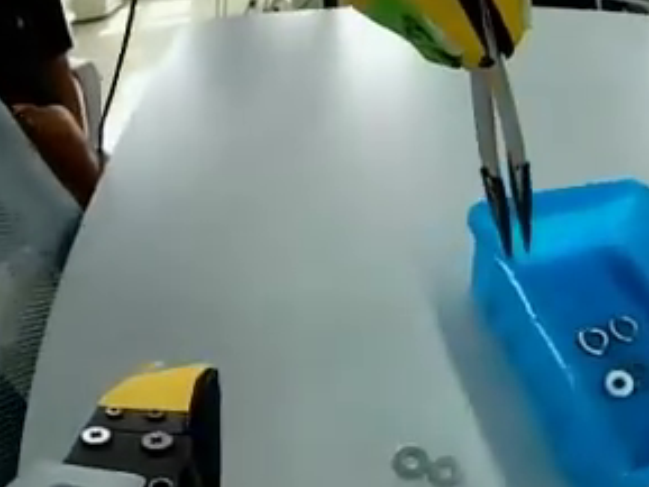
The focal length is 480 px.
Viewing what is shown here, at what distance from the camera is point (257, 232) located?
1.047 feet

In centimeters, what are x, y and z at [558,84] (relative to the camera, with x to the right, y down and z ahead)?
(26.2, -17.9, 46.9)

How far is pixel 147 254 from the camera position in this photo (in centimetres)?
30.9

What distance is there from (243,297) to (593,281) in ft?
0.69

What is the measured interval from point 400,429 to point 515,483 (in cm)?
5.8

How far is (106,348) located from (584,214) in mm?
292

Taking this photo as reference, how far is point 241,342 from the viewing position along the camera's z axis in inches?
9.98

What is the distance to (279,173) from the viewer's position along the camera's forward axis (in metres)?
0.37

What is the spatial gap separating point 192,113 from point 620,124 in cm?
43.4

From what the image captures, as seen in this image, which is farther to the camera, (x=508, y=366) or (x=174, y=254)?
(x=174, y=254)

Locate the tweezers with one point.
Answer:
[499, 142]

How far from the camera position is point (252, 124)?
431 mm

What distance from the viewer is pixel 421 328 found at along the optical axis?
250mm

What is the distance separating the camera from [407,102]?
0.45 meters

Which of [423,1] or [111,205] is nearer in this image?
[423,1]

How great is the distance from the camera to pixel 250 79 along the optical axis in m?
0.51

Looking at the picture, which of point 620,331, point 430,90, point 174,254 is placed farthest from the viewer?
point 430,90

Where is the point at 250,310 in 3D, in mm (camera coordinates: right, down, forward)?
(-43, 39, 270)
